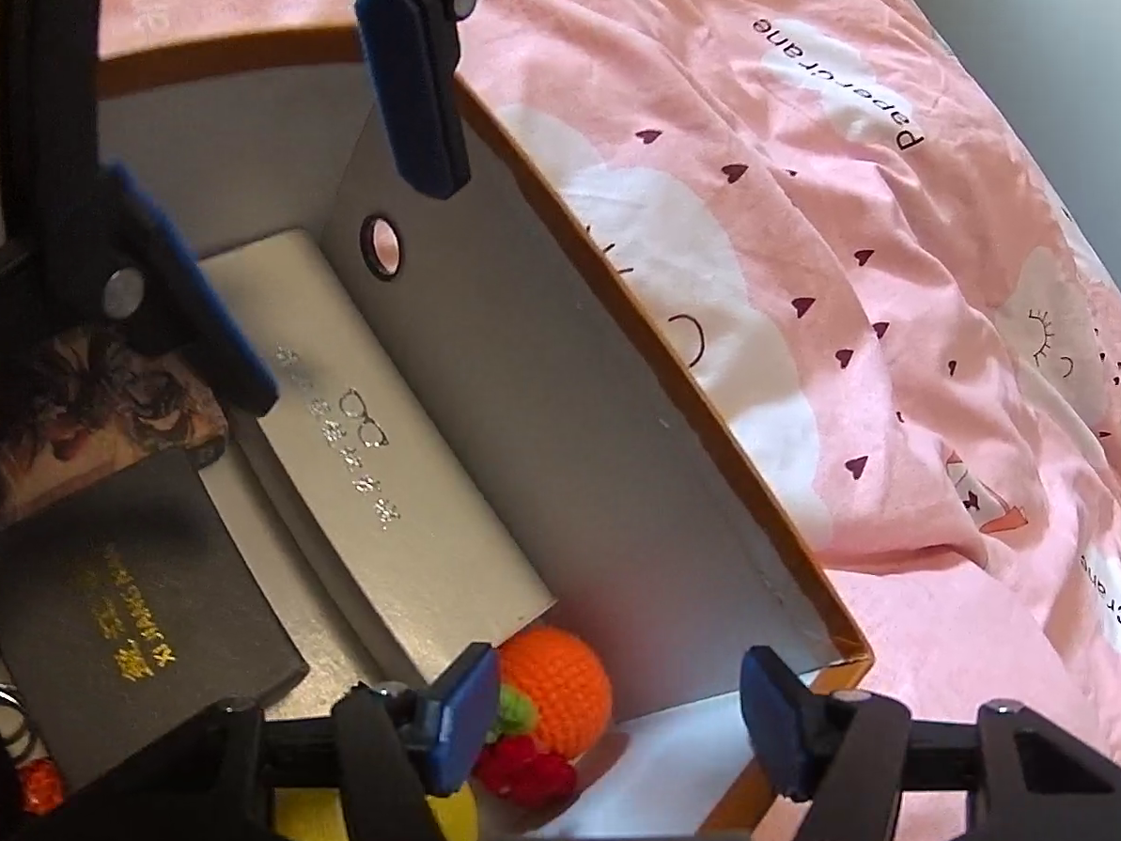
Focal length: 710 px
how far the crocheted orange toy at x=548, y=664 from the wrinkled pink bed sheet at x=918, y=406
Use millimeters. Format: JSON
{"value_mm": 283}
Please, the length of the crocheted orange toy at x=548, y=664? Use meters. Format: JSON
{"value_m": 0.038}
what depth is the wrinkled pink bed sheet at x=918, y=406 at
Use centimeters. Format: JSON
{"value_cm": 37.8}
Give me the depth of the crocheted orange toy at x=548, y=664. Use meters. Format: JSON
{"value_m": 0.193}
